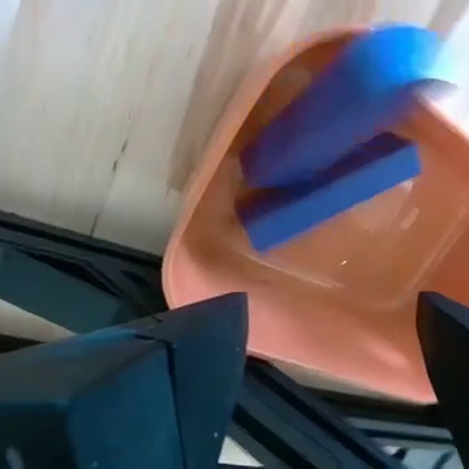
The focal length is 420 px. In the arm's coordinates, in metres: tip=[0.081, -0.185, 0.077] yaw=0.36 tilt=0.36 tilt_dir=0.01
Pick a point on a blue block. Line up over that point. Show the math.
Blue block: pixel (292, 209)
Going straight down, the gripper lands at: (265, 217)
Error right in the picture ≈ 0.011 m
Error up in the picture ≈ 0.002 m
Picture right, in the arm's axes = (cos(yaw), sin(yaw)) = (cos(0.36), sin(0.36)) = (0.936, 0.352)
Picture up, in the arm's axes = (-sin(yaw), cos(yaw)) = (-0.352, 0.936)
Move = error right · picture right + error up · picture up = 0.011 · (0.936, 0.352) + 0.002 · (-0.352, 0.936) = (0.010, 0.006) m
Target = tip + move = (0.081, -0.185) + (0.010, 0.006) = (0.091, -0.179) m
Length of the move = √(0.010² + 0.006²) = 0.012 m
Lined up already (within 0.02 m)? 0.012 < 0.02, so yes
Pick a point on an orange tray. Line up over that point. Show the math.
Orange tray: pixel (465, 223)
Going straight down, the gripper lands at: (265, 217)
Error right in the picture ≈ 0.102 m
Error up in the picture ≈ -0.020 m
Picture right, in the arm's axes = (cos(yaw), sin(yaw)) = (cos(0.36), sin(0.36)) = (0.936, 0.352)
Picture up, in the arm's axes = (-sin(yaw), cos(yaw)) = (-0.352, 0.936)
Move = error right · picture right + error up · picture up = 0.102 · (0.936, 0.352) + (-0.020) · (-0.352, 0.936) = (0.103, 0.017) m
Target = tip + move = (0.081, -0.185) + (0.103, 0.017) = (0.184, -0.168) m
Length of the move = √(0.103² + 0.017²) = 0.104 m
Lined up already (within 0.02 m)? 0.104 ≥ 0.02, so no
